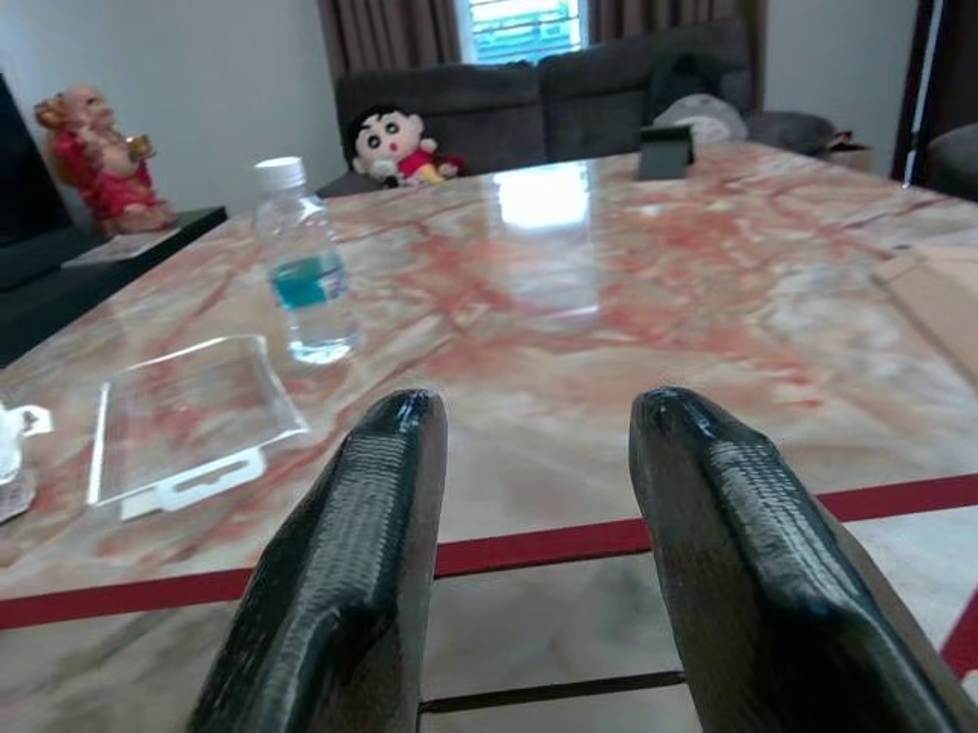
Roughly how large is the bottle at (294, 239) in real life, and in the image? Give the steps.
Physical span ≈ 14.1 cm
Edge pixels: (269, 159), (333, 361)
Apparent span = √((333 − 269)² + (361 − 159)²) = 212 px
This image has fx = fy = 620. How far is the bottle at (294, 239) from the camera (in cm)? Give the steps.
Depth = focal length × physical span / apparent span = 620 × 14.1 / 212 = 41.2 cm
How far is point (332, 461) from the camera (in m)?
0.07
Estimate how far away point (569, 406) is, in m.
0.35
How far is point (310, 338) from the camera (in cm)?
43.2
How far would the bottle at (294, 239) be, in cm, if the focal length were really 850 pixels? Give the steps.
Depth = focal length × physical span / apparent span = 850 × 14.1 / 212 = 56.5 cm
